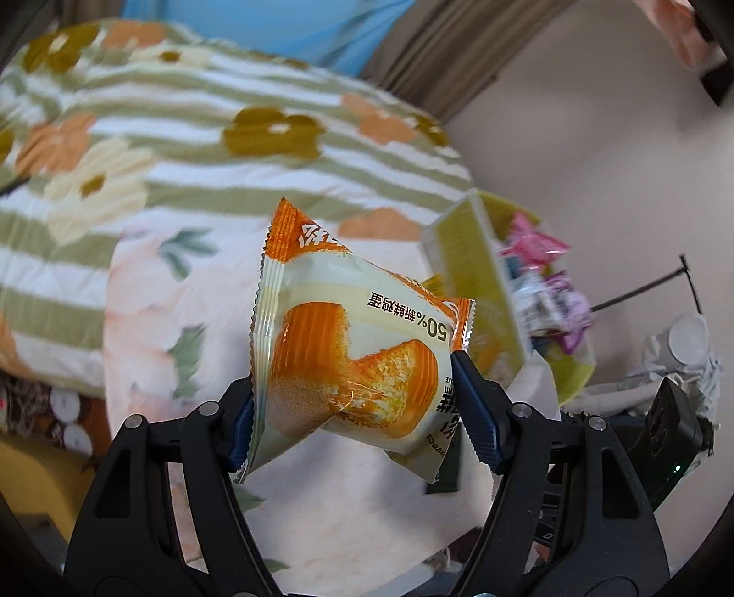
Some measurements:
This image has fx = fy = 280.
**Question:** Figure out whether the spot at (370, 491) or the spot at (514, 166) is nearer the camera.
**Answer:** the spot at (370, 491)

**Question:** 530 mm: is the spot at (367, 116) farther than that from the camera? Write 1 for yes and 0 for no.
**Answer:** 1

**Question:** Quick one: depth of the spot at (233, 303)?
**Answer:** about 253 mm

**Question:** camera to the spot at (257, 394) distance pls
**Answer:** about 77 mm

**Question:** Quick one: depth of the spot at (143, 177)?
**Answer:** about 406 mm

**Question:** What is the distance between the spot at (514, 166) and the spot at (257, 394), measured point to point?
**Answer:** about 1254 mm

